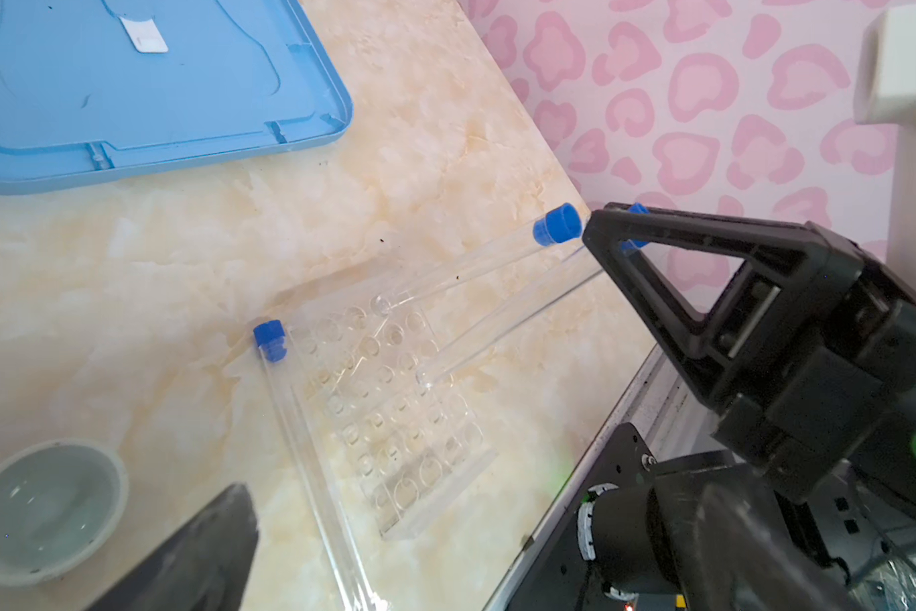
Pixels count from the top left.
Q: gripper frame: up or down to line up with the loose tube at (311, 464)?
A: down
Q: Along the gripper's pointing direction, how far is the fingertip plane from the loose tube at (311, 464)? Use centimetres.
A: 11.7
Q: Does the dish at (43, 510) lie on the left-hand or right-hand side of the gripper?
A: left
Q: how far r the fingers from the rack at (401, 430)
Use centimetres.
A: 21.2
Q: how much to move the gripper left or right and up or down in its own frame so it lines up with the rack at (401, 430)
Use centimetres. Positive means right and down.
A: [-4.3, 14.1]
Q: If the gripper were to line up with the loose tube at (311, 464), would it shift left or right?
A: left
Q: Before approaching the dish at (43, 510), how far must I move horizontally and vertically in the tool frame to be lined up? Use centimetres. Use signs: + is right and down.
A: [-17.0, 8.0]
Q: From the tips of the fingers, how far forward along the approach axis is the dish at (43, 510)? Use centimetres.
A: 5.9
